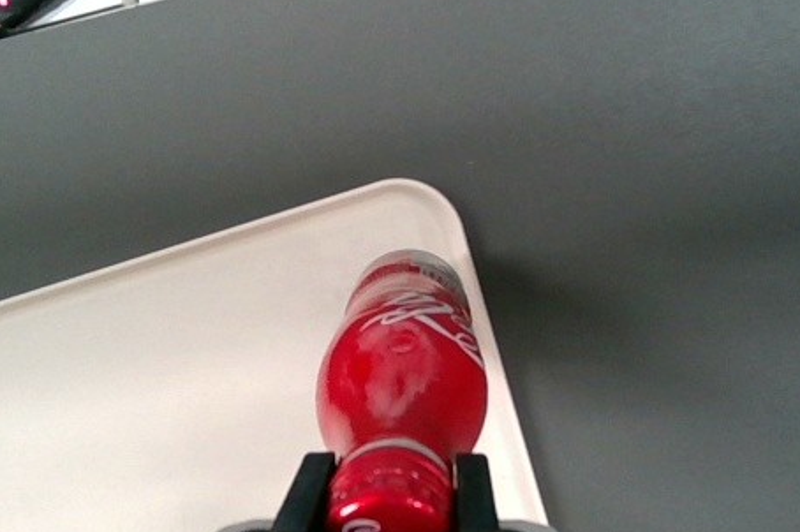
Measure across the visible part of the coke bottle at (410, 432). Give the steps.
Real size ≈ 4.1 cm
Opposite edges: (321, 432), (480, 432)
Size in pixels = 480 - 321 = 159 px
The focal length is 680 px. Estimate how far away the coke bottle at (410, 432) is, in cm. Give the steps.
Distance from the camera = focal length * real size / size in pixels = 680 * 4.1 / 159 = 17.5 cm
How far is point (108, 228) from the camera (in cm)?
37.3
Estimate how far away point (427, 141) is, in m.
0.35
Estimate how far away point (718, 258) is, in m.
0.34
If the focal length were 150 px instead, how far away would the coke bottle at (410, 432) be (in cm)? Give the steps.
Distance from the camera = focal length * real size / size in pixels = 150 * 4.1 / 159 = 3.9 cm
